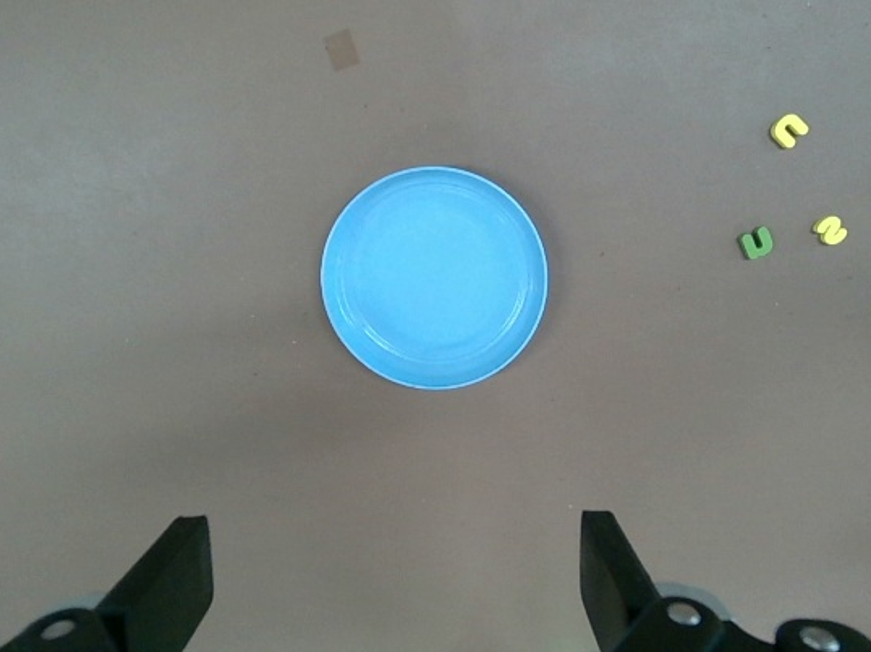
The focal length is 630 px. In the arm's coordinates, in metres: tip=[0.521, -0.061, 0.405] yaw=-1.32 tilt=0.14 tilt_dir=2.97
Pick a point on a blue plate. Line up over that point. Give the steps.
Blue plate: pixel (436, 269)
Going straight down, the gripper lands at: (453, 261)
Offset right in the image ≈ -0.016 m
Offset up in the image ≈ -0.007 m
Image right, in the arm's axes = (cos(yaw), sin(yaw)) = (cos(-1.32), sin(-1.32)) = (0.248, -0.969)
Image up, in the arm's axes = (-sin(yaw), cos(yaw)) = (0.969, 0.248)
Move = offset right * image right + offset up * image up = -0.016 * (0.248, -0.969) + (-0.007) * (0.969, 0.248) = (-0.011, 0.014) m
Target = tip + move = (0.521, -0.061) + (-0.011, 0.014) = (0.510, -0.047) m
Length of the move = sqrt((-0.011)^2 + 0.014^2) = 0.018 m
Lined up before moving (within 0.02 m)? 0.018 < 0.02, so yes
